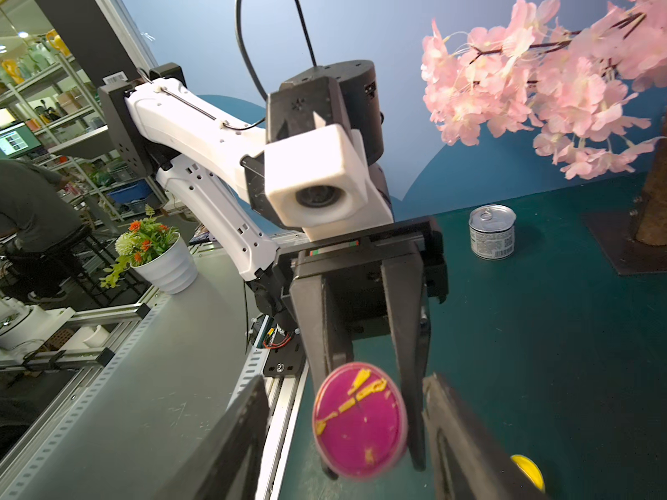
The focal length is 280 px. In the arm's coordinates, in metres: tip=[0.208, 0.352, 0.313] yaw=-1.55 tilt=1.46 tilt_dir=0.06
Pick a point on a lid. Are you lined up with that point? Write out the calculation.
Lid: at (359, 420)
Spot straight below the gripper: (346, 400)
Gap right in the image: about 0.004 m
Gap up in the image: about -0.005 m
Image right, in the arm's axes = (cos(yaw), sin(yaw)) = (cos(-1.55), sin(-1.55)) = (0.021, -1.000)
Image up, in the arm's axes = (-sin(yaw), cos(yaw)) = (1.000, 0.021)
Move = gap right * image right + gap up * image up = 0.004 * (0.021, -1.000) + (-0.005) * (1.000, 0.021) = (-0.005, -0.004) m
Target = tip + move = (0.208, 0.352) + (-0.005, -0.004) = (0.203, 0.348) m
Distance to move = sqrt((-0.005)^2 + (-0.004)^2) = 0.006 m
Lined up (within 0.02 m)? 0.006 < 0.02, so yes
